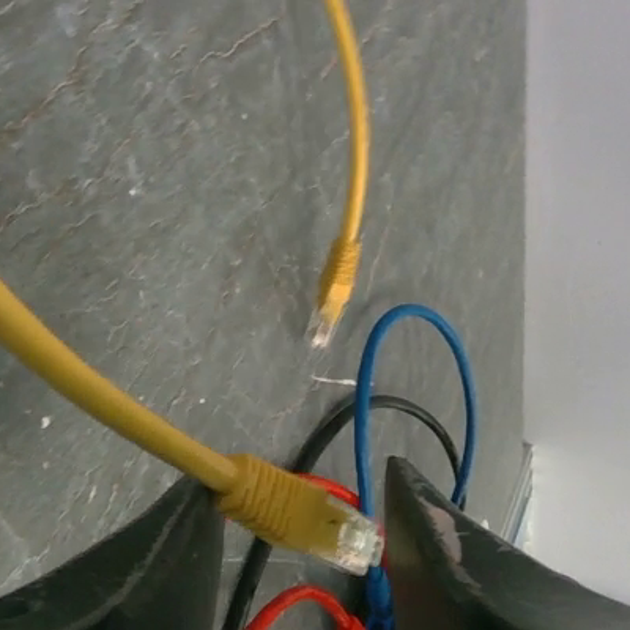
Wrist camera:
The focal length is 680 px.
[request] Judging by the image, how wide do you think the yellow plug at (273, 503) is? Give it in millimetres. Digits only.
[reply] 13
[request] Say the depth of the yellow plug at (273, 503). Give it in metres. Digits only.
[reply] 0.129
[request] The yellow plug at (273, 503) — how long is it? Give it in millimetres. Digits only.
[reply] 31
